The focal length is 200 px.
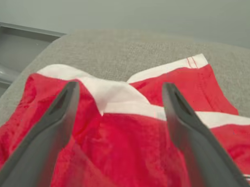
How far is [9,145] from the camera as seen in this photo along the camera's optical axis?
120 mm

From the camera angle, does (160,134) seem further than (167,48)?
No

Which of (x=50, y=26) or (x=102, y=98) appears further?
(x=50, y=26)

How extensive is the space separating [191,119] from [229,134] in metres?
0.061

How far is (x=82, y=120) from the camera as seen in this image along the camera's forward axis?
0.129 m

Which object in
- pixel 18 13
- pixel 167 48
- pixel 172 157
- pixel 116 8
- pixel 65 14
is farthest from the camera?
pixel 18 13

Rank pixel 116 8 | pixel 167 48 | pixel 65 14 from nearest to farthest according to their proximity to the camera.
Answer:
pixel 167 48
pixel 116 8
pixel 65 14

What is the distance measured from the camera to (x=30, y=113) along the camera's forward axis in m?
0.124

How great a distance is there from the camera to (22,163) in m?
0.064

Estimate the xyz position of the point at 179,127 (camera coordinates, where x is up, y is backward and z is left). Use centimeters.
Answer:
(-1.4, -8.4, -2.2)

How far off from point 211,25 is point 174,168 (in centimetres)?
46.8

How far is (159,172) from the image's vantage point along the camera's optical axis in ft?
0.387

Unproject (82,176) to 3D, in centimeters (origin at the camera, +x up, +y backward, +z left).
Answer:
(-4.5, -11.2, 2.3)

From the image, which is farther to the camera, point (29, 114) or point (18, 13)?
point (18, 13)

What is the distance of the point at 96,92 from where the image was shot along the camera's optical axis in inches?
5.21

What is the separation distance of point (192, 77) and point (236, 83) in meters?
0.043

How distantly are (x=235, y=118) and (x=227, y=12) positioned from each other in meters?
0.406

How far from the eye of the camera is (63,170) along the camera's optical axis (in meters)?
0.112

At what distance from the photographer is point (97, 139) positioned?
0.416 ft

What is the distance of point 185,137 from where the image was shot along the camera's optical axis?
0.260 ft

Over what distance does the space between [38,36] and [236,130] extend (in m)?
0.721

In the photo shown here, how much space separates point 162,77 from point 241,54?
0.349 feet

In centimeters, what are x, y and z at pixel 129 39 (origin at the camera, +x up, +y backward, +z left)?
(6.4, -23.6, -0.5)
